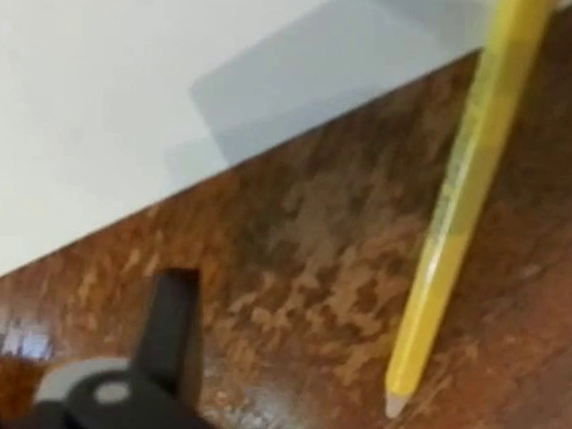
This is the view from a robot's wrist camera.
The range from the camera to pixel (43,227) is 17 centimetres.
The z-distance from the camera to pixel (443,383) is 20 centimetres.
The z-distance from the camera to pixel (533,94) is 14 centimetres.
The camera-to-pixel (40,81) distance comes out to 14 centimetres.
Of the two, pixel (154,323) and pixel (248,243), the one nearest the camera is pixel (154,323).
